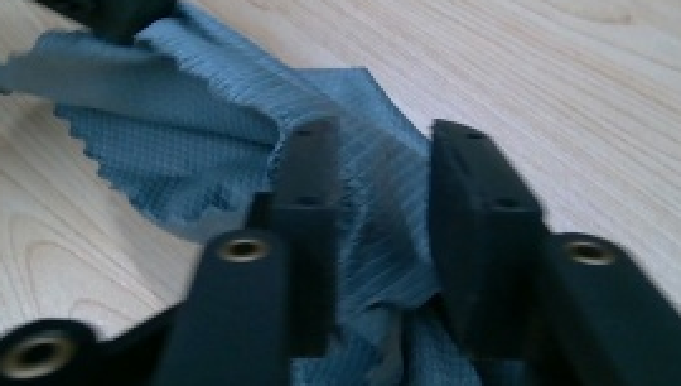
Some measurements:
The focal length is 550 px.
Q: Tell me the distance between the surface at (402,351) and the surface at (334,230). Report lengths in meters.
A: 0.085 m
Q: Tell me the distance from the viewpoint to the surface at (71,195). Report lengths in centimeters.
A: 19.8 cm
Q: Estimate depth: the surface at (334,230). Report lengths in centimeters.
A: 7.6 cm
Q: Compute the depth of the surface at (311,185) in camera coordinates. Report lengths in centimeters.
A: 8.0 cm
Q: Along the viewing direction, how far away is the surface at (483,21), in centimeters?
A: 22.4 cm
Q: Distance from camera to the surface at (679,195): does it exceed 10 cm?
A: Yes
